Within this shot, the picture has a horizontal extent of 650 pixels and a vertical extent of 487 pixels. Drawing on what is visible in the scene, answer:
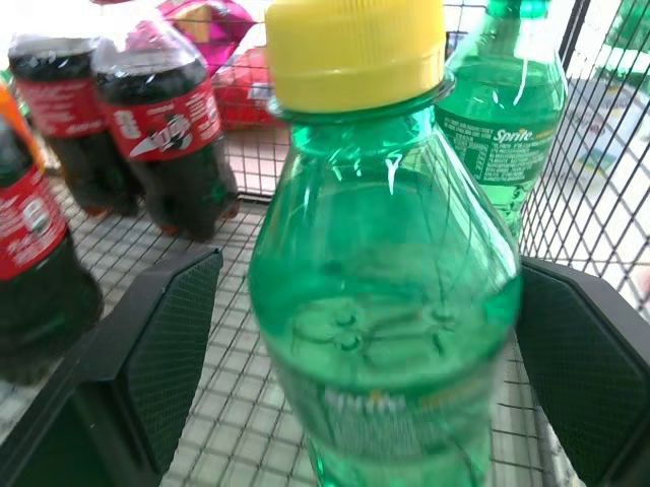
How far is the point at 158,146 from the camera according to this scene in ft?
0.727

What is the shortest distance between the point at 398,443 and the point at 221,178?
0.688 ft

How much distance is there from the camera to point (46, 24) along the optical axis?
9.40 inches

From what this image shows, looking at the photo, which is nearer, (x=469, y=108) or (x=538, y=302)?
(x=538, y=302)

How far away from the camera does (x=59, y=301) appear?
7.06 inches

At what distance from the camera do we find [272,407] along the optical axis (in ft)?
0.605

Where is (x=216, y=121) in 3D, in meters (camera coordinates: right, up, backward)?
(-0.062, 0.074, -0.240)

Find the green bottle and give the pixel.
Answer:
[390, 294]

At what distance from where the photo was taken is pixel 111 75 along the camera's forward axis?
20.4cm

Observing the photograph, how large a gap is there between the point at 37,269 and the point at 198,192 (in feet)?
0.346

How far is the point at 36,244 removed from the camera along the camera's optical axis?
16.0cm

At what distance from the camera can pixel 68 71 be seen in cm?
22.9

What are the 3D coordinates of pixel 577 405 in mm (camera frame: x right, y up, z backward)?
(45, -28, -69)

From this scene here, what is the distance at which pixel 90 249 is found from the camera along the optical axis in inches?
10.92

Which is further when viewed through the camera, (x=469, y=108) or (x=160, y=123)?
(x=160, y=123)

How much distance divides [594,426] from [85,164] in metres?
0.292

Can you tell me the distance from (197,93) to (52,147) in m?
0.115

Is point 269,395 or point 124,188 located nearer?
point 269,395
